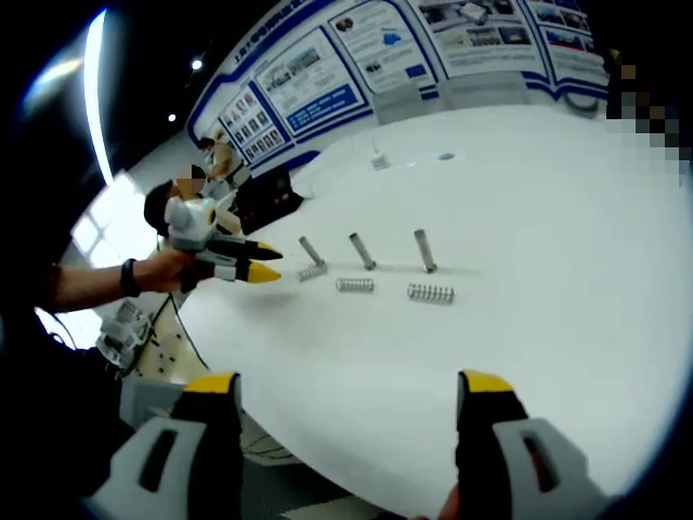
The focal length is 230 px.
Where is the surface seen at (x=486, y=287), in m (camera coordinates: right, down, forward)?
(0.144, 0.020, 0.208)

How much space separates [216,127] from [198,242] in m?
3.96

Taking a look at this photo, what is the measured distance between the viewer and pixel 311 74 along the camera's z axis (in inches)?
67.94

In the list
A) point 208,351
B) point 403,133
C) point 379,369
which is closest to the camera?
point 379,369

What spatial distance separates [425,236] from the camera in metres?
0.23

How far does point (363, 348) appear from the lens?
23.2 centimetres

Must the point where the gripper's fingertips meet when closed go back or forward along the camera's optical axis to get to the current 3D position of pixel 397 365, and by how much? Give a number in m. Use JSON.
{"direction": "forward", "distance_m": 0.075}

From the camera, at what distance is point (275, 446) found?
84.3 cm

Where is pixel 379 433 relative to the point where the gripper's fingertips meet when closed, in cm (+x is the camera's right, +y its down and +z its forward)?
(2.2, 8.2, 3.4)

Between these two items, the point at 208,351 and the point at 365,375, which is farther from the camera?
the point at 208,351

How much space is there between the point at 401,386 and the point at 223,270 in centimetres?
25.3

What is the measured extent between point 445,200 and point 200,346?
0.54 metres

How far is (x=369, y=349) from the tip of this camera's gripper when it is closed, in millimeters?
105

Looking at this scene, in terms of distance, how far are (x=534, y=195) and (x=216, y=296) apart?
69.0cm

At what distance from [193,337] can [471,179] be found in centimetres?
67.0

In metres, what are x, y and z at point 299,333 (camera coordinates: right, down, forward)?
(-0.067, 0.086, 0.288)

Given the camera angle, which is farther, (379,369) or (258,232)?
(258,232)

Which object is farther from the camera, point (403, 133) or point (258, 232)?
point (403, 133)

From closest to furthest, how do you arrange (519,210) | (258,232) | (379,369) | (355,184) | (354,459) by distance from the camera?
(354,459)
(379,369)
(519,210)
(355,184)
(258,232)

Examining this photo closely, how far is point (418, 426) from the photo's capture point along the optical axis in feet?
0.49

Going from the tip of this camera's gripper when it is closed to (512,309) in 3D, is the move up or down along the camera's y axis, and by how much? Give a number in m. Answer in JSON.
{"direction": "up", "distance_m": 0.022}

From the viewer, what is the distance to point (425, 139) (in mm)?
589

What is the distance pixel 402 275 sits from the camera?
277mm

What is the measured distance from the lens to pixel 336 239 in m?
0.40

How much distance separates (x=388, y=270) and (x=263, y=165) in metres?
3.62

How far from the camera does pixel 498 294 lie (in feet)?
0.64

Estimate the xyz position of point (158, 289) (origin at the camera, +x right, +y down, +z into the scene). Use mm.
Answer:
(-301, 33, 264)
